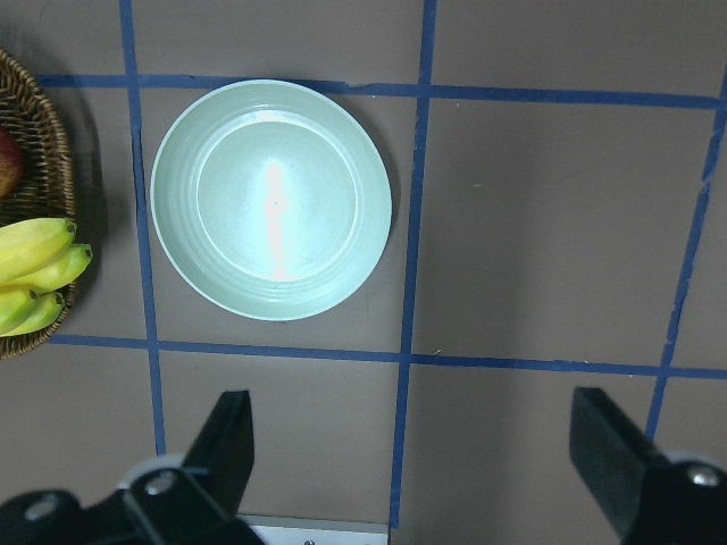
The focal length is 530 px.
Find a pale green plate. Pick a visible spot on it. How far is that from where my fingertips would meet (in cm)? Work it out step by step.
Where the fingertips would meet: at (410, 399), depth ≈ 15.9 cm
Pale green plate: at (270, 193), depth ≈ 44.8 cm
Ahead = object depth - fingertip depth = 44.8 - 15.9 = 28.9 cm
Right of the fingertips ≈ -9.7 cm
Down from the fingertips ≈ -10.4 cm
Straight-line distance = √(ahead² + right² + down²) = √(28.9² + (-9.7)² + (-10.4)²) = 32.2 cm
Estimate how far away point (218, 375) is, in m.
0.51
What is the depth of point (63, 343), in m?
0.51
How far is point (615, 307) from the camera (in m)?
0.47
